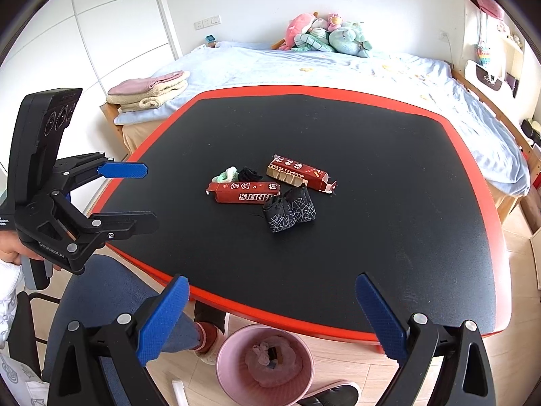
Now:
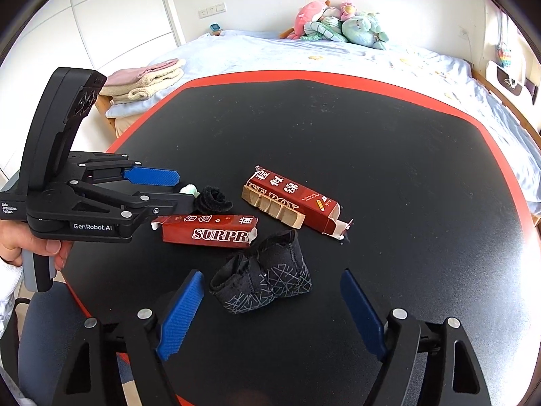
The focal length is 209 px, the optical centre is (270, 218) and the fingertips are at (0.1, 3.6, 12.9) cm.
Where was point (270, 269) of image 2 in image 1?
[293, 201]
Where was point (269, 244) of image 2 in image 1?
[291, 189]
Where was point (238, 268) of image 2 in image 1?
[276, 201]
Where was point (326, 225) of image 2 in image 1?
[320, 185]
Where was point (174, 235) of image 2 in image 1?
[225, 197]
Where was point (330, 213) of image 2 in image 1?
[322, 178]
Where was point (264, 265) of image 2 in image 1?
[289, 199]
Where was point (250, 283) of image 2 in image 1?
[282, 209]
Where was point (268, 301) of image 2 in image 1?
[292, 222]
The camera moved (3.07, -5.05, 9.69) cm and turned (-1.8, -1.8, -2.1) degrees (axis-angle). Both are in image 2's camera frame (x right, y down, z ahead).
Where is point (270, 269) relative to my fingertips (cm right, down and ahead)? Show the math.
Same point in image 1: (293, 201)
Lens distortion: small
Corrected for the turn = (293, 201) rotated by (1.8, 1.8, 2.1) degrees = (300, 195)
Parallax in y = 195 - 269 = -74 px
Pixels from centre = 195 - 218 = -23 px
Depth = (focal length × move down - pixels from centre × move ahead) / parallax = (209 × (-5.05) - (-23) × 9.69) / (-74) = (-1055.45 - (-222.87)) / (-74) = -832.58 / (-74) = 11.3 cm
Right of the camera = (x - centre x) × depth / focal length = (270 - 270) × 11.3 / 209 = 0.0 cm
Down from the camera = (y - centre y) × depth / focal length = (269 - 218) × 11.3 / 209 = 2.8 cm
From the fingertips = (right, down, depth) - fingertips = (0.0, 2.8, 11.3) - (0.1, 3.6, 12.9) = (-0.1, -0.8, -1.6) cm
Between the fingers? maybe
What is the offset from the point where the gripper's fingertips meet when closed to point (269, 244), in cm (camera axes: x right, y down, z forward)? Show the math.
Same point in image 1: (291, 189)
Lens distortion: small
Corrected for the turn = (291, 189) rotated by (1.8, 1.8, 2.1) degrees = (299, 183)
Parallax in y = 183 - 244 = -61 px
Pixels from centre = 183 - 218 = -35 px
Depth = (focal length × move down - pixels from centre × move ahead) / parallax = (209 × (-5.05) - (-35) × 9.69) / (-61) = (-1055.45 - (-339.15)) / (-61) = -716.3 / (-61) = 11.7 cm
Right of the camera = (x - centre x) × depth / focal length = (269 - 270) × 11.7 / 209 = -0.1 cm
Down from the camera = (y - centre y) × depth / focal length = (244 - 218) × 11.7 / 209 = 1.5 cm
From the fingertips = (right, down, depth) - fingertips = (-0.1, 1.5, 11.7) - (0.1, 3.6, 12.9) = (-0.2, -2.1, -1.2) cm
Between the fingers? no
